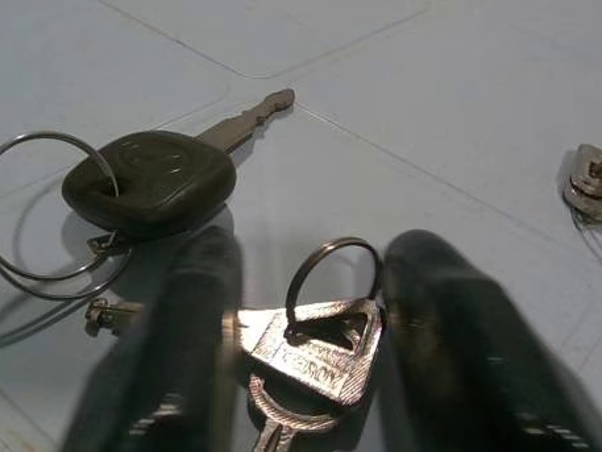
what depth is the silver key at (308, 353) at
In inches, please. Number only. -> 3.9
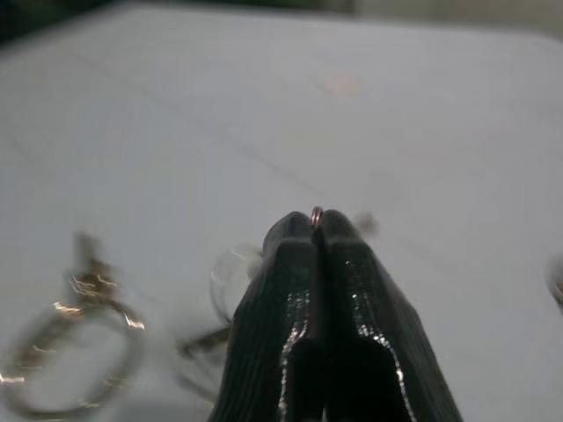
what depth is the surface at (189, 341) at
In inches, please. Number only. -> 5.0
